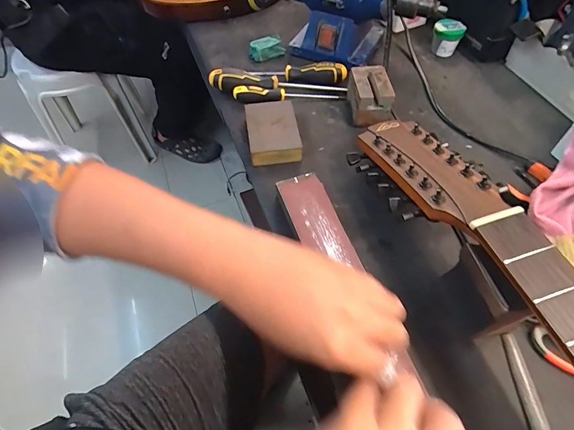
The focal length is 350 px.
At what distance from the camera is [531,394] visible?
314 mm

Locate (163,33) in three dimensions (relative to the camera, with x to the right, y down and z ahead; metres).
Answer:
(-0.345, -0.509, 0.992)

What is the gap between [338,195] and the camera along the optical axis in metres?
0.46

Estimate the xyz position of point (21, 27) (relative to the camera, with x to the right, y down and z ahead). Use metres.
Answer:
(-0.724, -0.511, 0.964)

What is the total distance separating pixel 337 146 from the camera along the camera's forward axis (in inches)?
19.86

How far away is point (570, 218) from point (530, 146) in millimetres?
131

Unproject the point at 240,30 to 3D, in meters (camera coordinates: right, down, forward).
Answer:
(-0.086, -0.345, 0.663)

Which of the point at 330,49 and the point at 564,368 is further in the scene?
the point at 330,49

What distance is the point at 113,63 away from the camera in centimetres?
112.6

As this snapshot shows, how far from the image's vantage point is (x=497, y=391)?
33.0 cm

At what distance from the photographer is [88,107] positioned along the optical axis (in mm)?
1363

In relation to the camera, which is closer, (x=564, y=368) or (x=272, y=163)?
(x=564, y=368)

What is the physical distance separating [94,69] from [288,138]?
985mm

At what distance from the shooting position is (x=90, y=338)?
4.320ft

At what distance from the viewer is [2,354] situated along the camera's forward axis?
1218 mm

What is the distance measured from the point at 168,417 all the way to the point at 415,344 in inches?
12.78

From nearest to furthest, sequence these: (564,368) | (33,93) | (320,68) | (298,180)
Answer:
1. (564,368)
2. (298,180)
3. (320,68)
4. (33,93)

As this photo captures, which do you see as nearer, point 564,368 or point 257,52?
point 564,368

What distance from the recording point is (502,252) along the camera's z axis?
296 millimetres

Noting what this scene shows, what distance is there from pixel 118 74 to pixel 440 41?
1.06m

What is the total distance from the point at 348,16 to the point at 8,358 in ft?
4.88

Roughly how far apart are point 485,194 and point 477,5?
0.42 m

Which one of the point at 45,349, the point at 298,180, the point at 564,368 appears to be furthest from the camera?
the point at 45,349
